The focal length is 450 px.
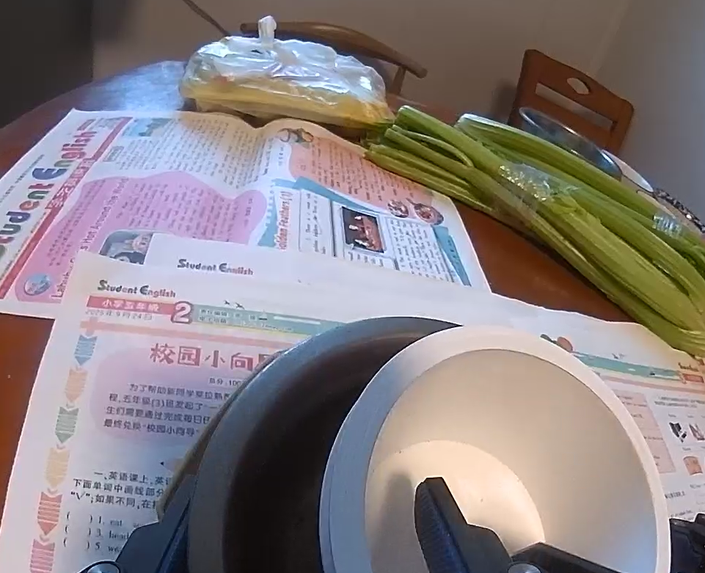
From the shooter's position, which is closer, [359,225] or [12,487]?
[12,487]

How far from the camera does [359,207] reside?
0.35 metres

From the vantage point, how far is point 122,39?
1013 mm

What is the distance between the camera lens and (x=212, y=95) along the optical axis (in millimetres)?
374

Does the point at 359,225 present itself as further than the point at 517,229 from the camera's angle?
No

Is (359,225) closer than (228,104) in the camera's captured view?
Yes

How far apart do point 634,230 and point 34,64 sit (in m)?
1.04

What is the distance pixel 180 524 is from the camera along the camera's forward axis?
8.4cm

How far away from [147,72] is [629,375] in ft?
1.95

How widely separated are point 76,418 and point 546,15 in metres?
1.53

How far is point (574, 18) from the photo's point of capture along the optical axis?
1143 millimetres

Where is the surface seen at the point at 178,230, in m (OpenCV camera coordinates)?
(-0.104, -0.037, 0.261)

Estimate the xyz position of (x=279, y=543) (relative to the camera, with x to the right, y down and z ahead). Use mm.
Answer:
(-16, 59, 92)

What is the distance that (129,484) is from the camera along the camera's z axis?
14.7 centimetres

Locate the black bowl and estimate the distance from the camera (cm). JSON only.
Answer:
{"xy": [254, 527], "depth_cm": 8.9}

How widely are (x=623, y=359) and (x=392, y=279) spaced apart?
0.660ft

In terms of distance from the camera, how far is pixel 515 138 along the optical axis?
19.67 inches

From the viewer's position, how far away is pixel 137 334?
7.82 inches
